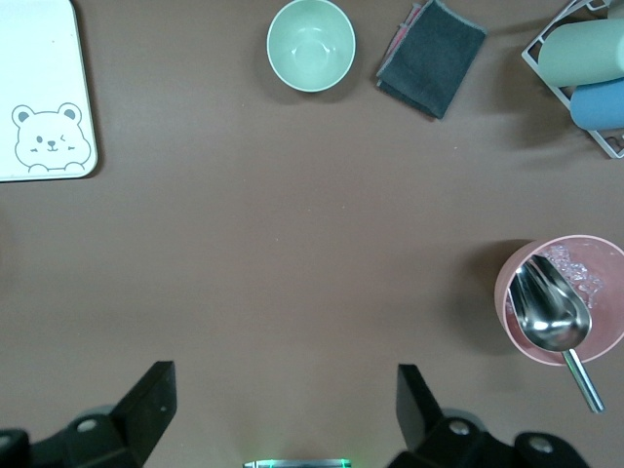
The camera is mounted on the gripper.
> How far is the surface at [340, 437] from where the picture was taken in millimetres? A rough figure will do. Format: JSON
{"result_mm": 670}
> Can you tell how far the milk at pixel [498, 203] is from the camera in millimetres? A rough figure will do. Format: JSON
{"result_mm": null}
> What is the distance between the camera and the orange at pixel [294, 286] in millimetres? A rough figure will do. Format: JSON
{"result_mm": null}
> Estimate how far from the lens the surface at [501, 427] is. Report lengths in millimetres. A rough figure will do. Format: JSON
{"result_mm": 671}
